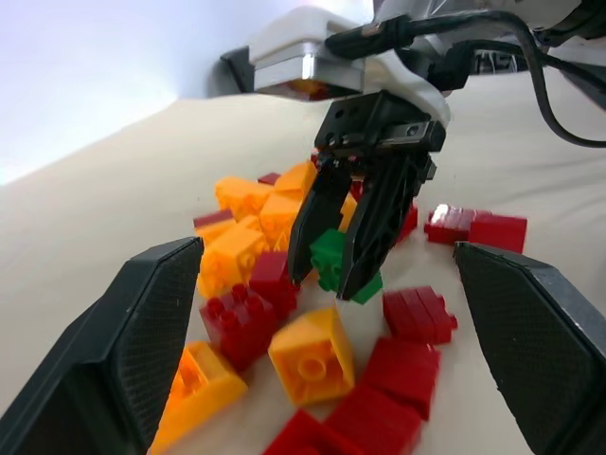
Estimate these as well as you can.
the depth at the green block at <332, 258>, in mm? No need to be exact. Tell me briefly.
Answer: Somewhere near 194 mm.
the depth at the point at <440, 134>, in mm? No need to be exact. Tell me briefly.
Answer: Somewhere near 182 mm.
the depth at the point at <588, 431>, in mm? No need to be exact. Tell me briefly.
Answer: Somewhere near 59 mm.
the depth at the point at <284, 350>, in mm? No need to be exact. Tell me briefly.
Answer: Somewhere near 166 mm.
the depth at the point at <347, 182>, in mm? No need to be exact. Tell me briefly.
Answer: Somewhere near 224 mm.
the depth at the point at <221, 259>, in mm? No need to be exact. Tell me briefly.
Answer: Somewhere near 239 mm.
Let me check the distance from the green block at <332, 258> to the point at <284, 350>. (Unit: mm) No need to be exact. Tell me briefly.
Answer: Roughly 54 mm in a straight line.
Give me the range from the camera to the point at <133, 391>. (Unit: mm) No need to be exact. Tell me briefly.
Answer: It's 62 mm away.
